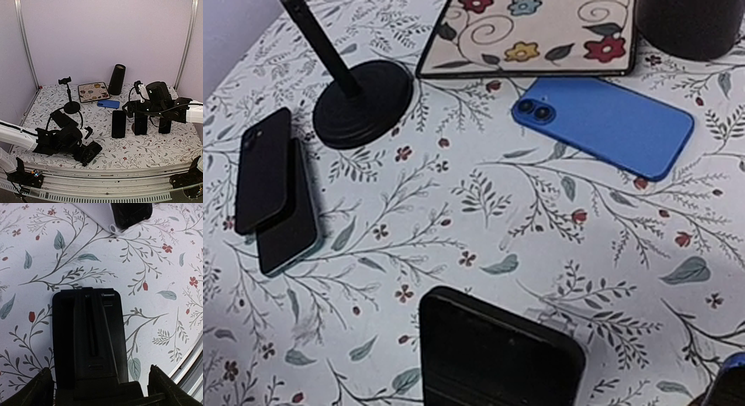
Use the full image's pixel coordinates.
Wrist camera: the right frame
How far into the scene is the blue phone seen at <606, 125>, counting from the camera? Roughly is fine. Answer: Depth: 15 inches.
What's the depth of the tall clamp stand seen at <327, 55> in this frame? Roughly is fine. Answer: It's 17 inches away.
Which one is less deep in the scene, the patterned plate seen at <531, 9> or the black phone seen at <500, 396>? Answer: Closer: the black phone
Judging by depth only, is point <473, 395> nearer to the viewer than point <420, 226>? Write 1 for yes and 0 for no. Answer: 1
